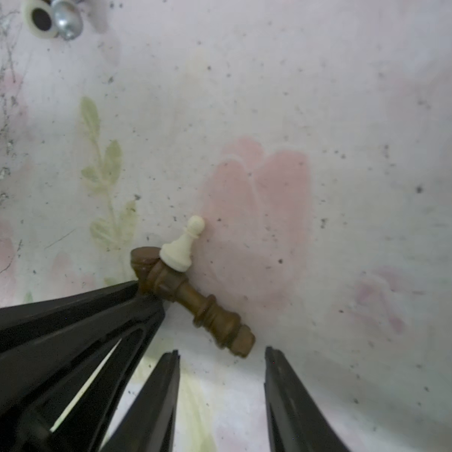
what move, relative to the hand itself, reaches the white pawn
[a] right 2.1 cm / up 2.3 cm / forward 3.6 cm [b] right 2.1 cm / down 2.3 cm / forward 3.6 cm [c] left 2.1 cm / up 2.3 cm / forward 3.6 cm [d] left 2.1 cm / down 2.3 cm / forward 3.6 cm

[c] left 2.1 cm / up 2.3 cm / forward 3.6 cm

